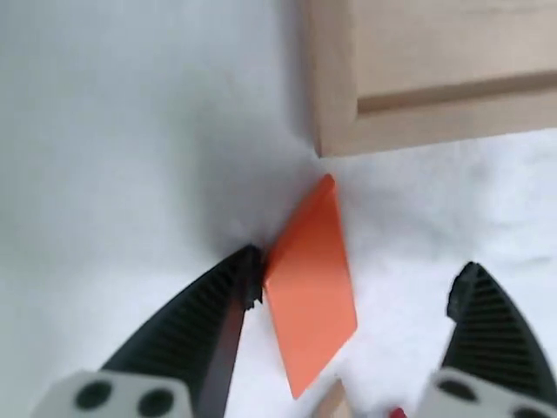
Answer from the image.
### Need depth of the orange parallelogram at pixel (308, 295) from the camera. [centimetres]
approx. 12.4 cm

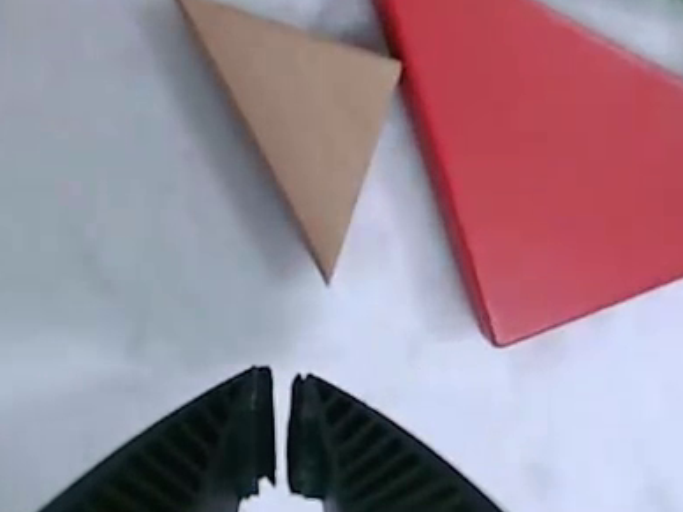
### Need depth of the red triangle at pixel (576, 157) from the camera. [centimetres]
approx. 12.5 cm

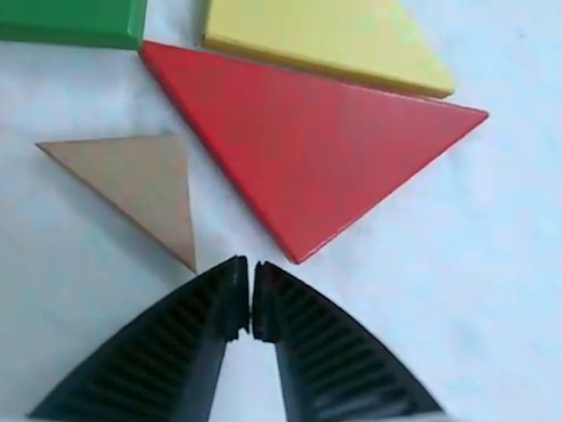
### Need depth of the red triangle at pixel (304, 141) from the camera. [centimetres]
approx. 13.9 cm

